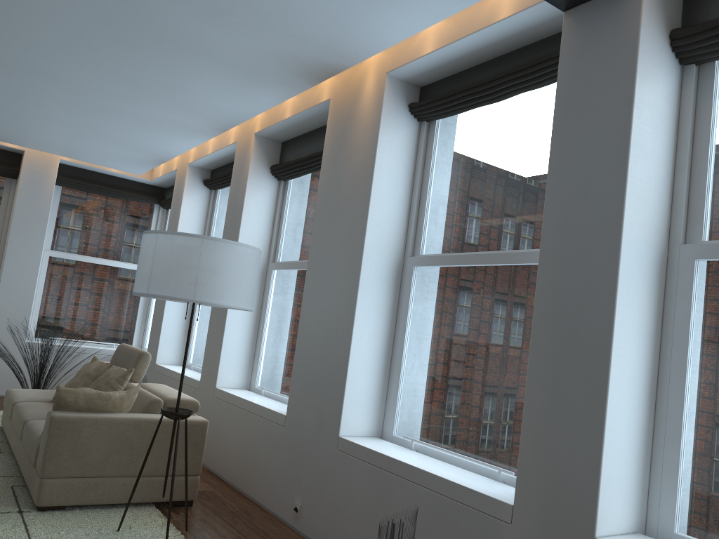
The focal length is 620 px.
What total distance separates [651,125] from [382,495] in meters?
2.25

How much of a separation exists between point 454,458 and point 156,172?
6329 millimetres

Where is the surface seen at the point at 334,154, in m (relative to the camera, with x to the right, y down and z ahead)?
(-0.18, -0.81, 4.42)

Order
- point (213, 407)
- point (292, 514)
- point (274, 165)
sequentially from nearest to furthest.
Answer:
point (292, 514) → point (213, 407) → point (274, 165)

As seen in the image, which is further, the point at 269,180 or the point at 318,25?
the point at 269,180

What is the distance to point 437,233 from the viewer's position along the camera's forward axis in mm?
3928

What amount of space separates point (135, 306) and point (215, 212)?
7.71ft

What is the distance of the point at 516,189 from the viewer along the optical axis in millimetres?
3432

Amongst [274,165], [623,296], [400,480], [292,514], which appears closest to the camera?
[623,296]

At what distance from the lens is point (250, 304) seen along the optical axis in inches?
143

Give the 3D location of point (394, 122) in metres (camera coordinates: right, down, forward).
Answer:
(0.23, -0.96, 4.07)

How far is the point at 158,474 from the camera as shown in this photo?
408 centimetres

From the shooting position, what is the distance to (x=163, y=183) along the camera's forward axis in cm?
857

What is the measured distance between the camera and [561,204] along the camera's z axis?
270cm

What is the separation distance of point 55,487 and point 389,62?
334cm

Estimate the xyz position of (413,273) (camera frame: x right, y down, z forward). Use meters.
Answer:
(0.34, 0.02, 3.99)

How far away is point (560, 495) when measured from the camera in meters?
2.46

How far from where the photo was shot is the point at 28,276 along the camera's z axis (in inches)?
303

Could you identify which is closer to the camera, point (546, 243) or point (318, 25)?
point (546, 243)

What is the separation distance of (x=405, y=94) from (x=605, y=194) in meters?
1.94

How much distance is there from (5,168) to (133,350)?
402 cm

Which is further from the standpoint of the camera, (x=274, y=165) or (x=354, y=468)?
(x=274, y=165)

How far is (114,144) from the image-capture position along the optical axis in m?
6.78
